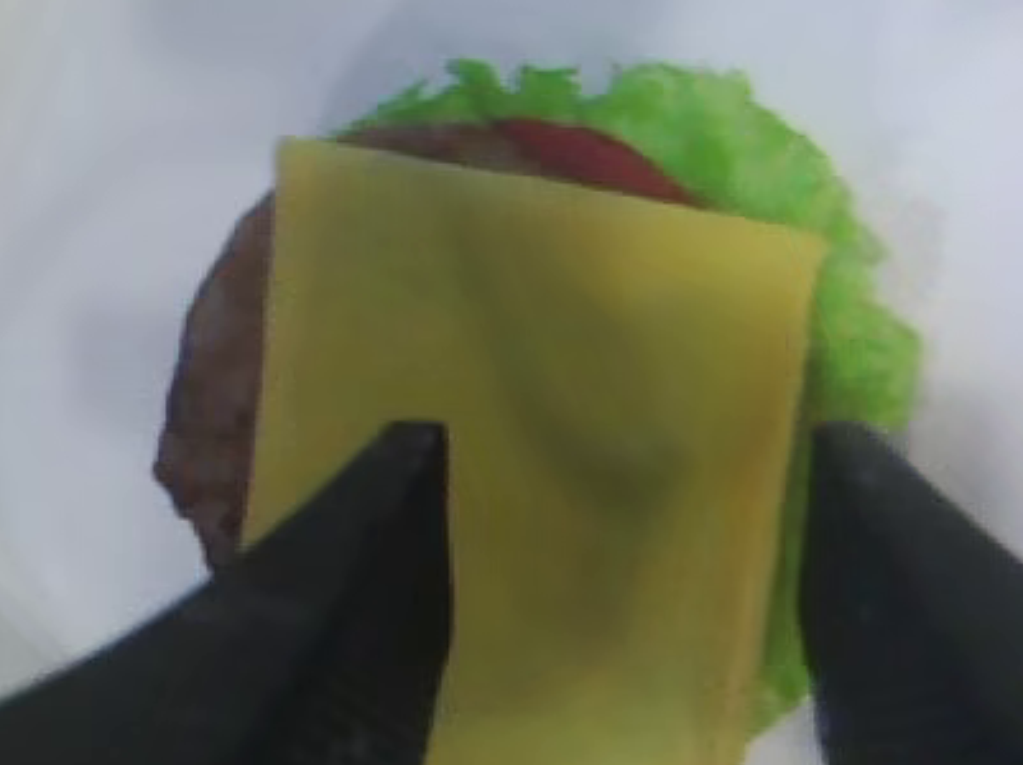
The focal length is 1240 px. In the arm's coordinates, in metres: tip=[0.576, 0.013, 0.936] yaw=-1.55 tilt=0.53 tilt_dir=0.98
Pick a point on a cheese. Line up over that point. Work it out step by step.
Cheese: pixel (603, 342)
Going straight down, the gripper lands at: (779, 487)
Error right in the image ≈ -0.025 m
Error up in the image ≈ 0.018 m
Image right, in the arm's axes = (cos(yaw), sin(yaw)) = (cos(-1.55), sin(-1.55)) = (0.021, -1.000)
Image up, in the arm's axes = (-sin(yaw), cos(yaw)) = (1.000, 0.021)
Move = error right × image right + error up × image up = -0.025 × (0.021, -1.000) + 0.018 × (1.000, 0.021) = (0.017, 0.025) m
Target = tip + move = (0.576, 0.013) + (0.017, 0.025) = (0.593, 0.038) m
Length of the move = √(0.017² + 0.025²) = 0.030 m
Lined up already (within 0.02 m)? 0.030 ≥ 0.02, so no
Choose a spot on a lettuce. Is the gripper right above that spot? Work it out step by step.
Lettuce: pixel (692, 121)
Going straight down, the gripper lands at: (779, 487)
Error right in the image ≈ -0.021 m
Error up in the image ≈ 0.048 m
Image right, in the arm's axes = (cos(yaw), sin(yaw)) = (cos(-1.55), sin(-1.55)) = (0.021, -1.000)
Image up, in the arm's axes = (-sin(yaw), cos(yaw)) = (1.000, 0.021)
Move = error right × image right + error up × image up = -0.021 × (0.021, -1.000) + 0.048 × (1.000, 0.021) = (0.048, 0.022) m
Target = tip + move = (0.576, 0.013) + (0.048, 0.022) = (0.624, 0.035) m
Length of the move = √(0.048² + 0.022²) = 0.053 m
Lined up (within 0.02 m)? 0.053 ≥ 0.02, so no
